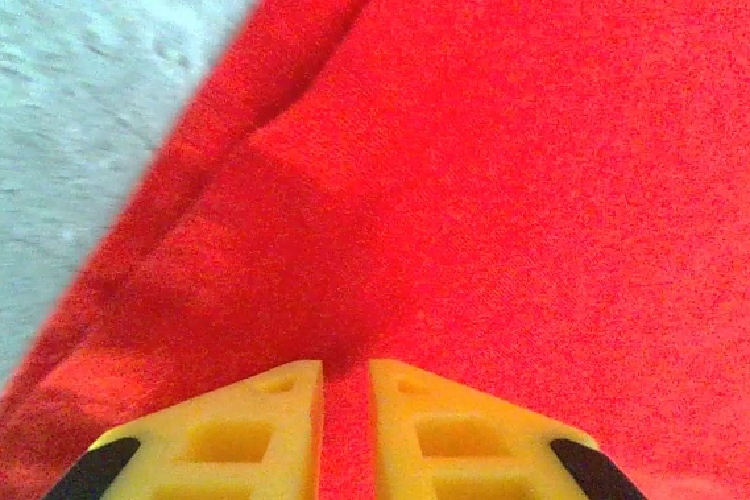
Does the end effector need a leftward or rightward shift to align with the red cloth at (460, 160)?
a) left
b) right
b
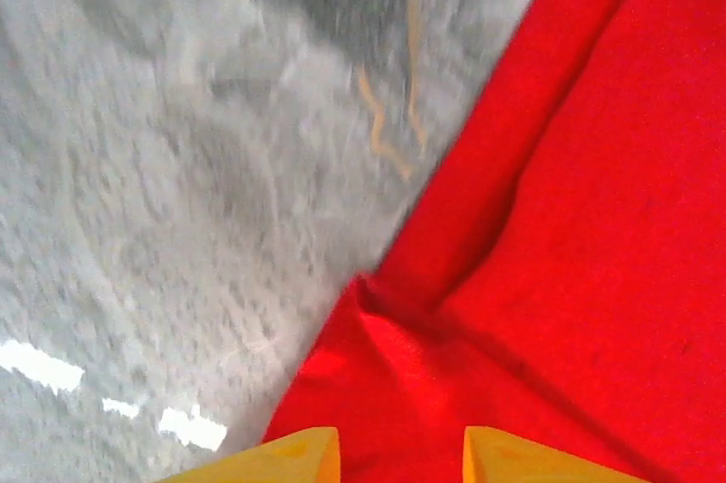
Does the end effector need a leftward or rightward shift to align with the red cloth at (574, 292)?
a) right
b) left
a
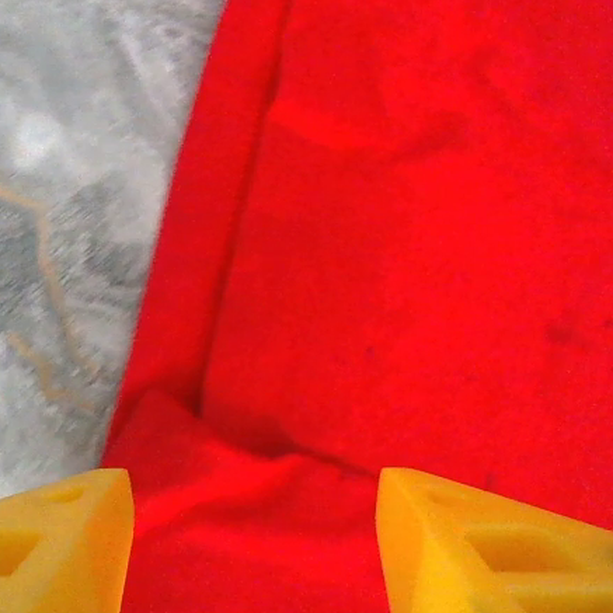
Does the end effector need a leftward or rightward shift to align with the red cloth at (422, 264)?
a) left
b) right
b
